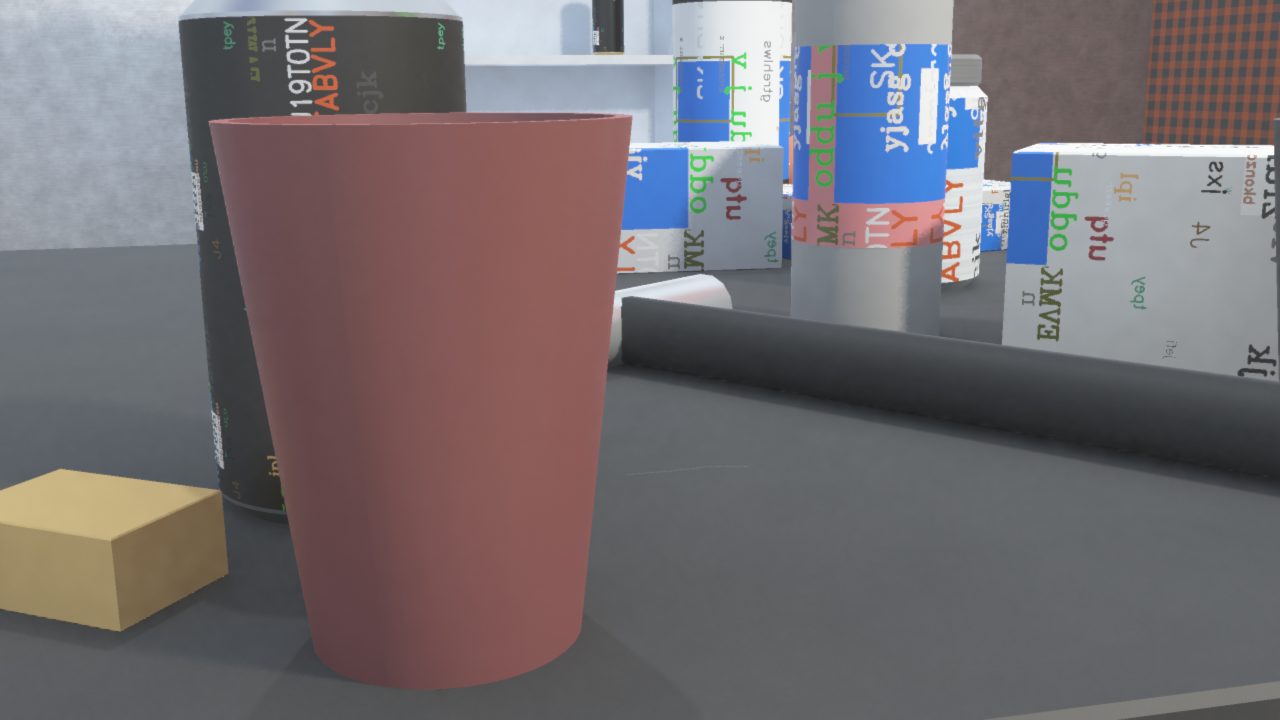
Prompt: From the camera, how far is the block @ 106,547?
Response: 23.8 centimeters.

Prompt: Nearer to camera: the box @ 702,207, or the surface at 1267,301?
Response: The surface at 1267,301.

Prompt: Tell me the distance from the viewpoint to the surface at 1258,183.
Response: 41.6 centimeters.

